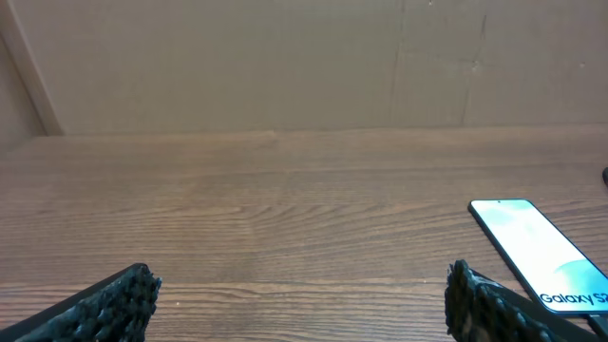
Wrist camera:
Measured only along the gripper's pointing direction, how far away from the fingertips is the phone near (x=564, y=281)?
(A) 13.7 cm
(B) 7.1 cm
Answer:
(A)
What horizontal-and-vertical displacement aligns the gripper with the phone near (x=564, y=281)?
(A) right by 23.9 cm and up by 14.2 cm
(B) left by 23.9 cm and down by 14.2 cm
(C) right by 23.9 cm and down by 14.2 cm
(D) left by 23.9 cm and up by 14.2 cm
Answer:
(C)
